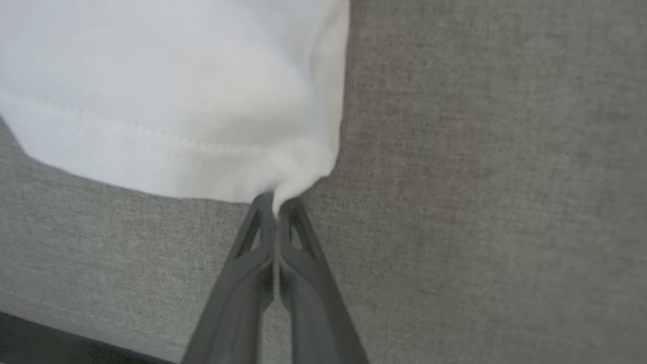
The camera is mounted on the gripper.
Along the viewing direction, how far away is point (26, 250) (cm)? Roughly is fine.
12
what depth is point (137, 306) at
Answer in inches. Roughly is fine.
5
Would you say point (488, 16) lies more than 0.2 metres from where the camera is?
nope
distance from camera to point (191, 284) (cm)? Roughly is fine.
11
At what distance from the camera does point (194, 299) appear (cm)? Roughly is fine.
11
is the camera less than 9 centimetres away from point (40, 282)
nope
